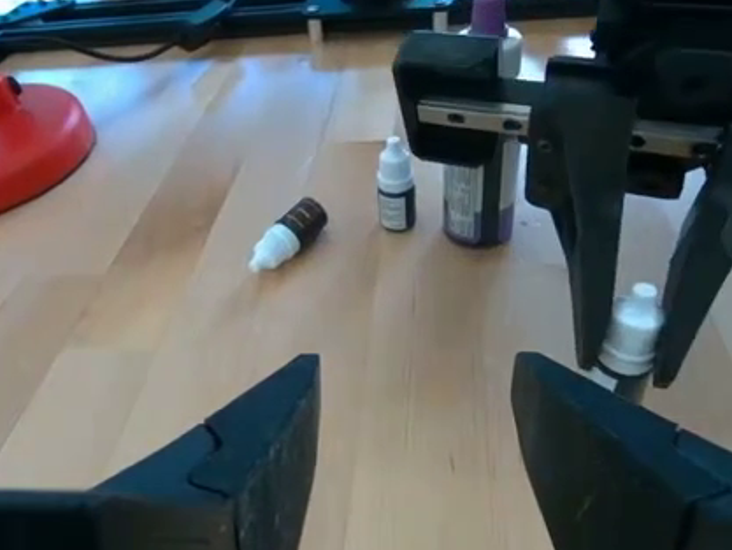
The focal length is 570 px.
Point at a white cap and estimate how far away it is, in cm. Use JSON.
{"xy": [638, 317], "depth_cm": 15.5}
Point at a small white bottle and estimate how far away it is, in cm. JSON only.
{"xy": [397, 176], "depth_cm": 27.1}
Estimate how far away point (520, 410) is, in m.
0.10
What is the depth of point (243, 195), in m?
0.33
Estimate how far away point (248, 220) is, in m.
0.31
